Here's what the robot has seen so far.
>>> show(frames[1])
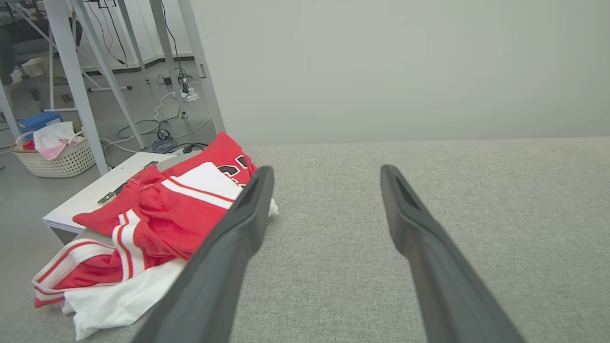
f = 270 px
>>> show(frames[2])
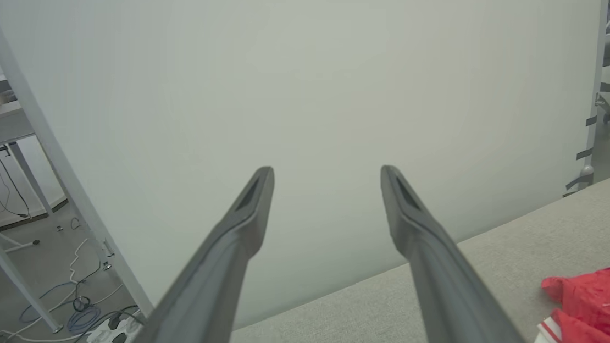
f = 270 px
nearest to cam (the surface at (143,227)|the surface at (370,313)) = the surface at (370,313)
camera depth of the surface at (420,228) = 7.6 cm
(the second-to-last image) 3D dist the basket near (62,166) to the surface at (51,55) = 129.5 cm
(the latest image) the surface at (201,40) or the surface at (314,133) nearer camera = the surface at (201,40)
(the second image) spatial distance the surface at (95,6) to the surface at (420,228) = 55.0 cm
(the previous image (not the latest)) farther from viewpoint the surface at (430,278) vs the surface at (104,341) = the surface at (104,341)
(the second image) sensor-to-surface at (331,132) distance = 53.1 cm
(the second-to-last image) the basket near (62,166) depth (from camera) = 111.0 cm
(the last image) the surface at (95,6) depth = 39.6 cm
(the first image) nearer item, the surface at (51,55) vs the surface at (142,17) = the surface at (51,55)
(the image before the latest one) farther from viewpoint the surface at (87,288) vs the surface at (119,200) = the surface at (119,200)
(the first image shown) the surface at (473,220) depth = 28.7 cm
